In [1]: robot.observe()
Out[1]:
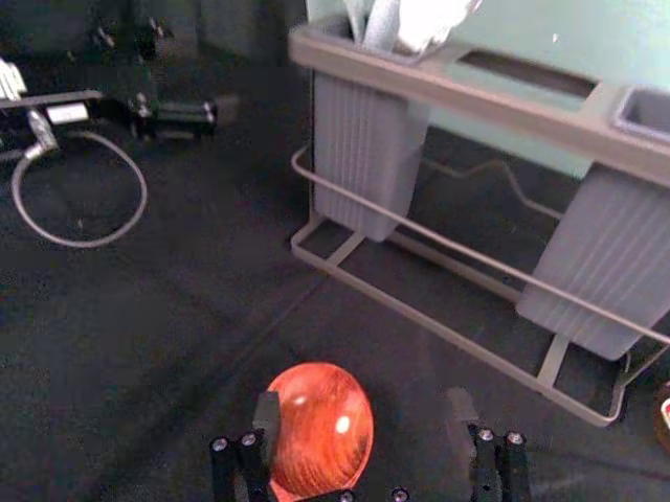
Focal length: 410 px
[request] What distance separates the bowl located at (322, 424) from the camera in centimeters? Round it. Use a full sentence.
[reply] From the viewpoint of this photo, the bowl located at (322, 424) is 21 centimetres away.
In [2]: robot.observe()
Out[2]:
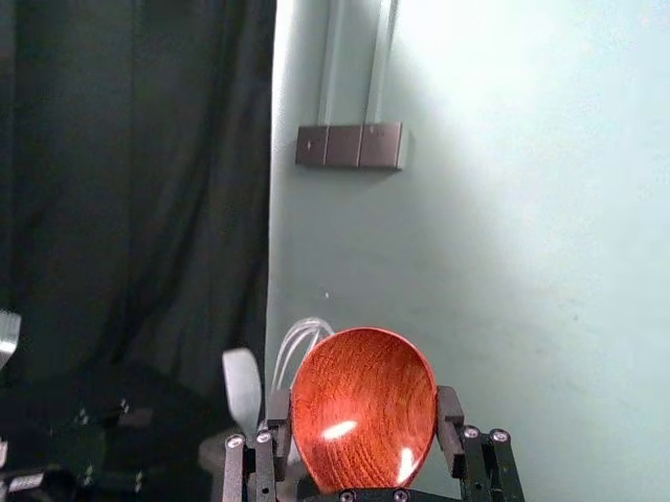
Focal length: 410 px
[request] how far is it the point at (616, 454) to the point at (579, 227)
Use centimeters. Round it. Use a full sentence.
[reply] The segment joining the point at (616, 454) and the point at (579, 227) has a length of 36 centimetres.
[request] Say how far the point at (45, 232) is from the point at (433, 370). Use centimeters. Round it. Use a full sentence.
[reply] A straight line from the point at (45, 232) to the point at (433, 370) would be 77 centimetres long.
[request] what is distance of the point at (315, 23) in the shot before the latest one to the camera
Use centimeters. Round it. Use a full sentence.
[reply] The distance between the lens and the point at (315, 23) in the shot before the latest one is 23 centimetres.
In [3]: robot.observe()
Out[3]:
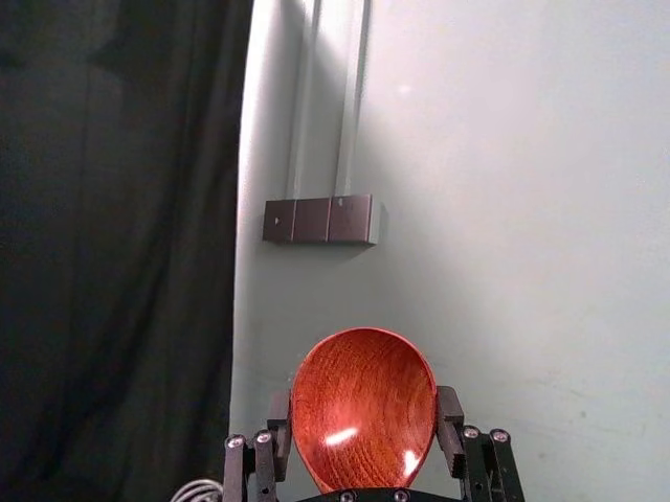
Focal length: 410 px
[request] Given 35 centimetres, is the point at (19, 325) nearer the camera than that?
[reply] No
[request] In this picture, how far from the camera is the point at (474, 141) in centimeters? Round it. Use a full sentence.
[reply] The point at (474, 141) has a depth from the camera of 69 centimetres.
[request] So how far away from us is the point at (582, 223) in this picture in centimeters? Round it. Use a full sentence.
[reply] Seen from the camera, the point at (582, 223) lies at a depth of 59 centimetres.
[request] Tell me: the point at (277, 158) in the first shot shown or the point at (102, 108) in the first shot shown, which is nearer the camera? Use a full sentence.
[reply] The nearer to the camera, of the point at (277, 158) in the first shot shown and the point at (102, 108) in the first shot shown, is the point at (102, 108) in the first shot shown.
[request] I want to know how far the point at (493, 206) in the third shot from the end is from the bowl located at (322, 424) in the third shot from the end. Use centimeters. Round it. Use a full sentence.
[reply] As the crow flies, the point at (493, 206) in the third shot from the end to the bowl located at (322, 424) in the third shot from the end is 26 centimetres.
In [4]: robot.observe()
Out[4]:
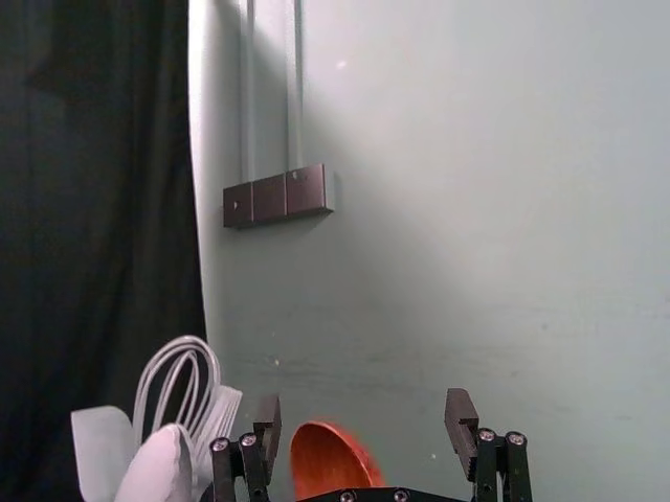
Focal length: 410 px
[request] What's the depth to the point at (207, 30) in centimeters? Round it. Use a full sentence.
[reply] The depth of the point at (207, 30) is 100 centimetres.
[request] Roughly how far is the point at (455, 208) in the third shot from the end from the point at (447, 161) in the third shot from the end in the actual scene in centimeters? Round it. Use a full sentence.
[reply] distance from the point at (455, 208) in the third shot from the end to the point at (447, 161) in the third shot from the end is roughly 9 centimetres
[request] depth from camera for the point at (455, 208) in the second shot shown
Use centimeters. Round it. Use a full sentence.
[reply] From where the picture was taken, the point at (455, 208) in the second shot shown is about 79 centimetres away.
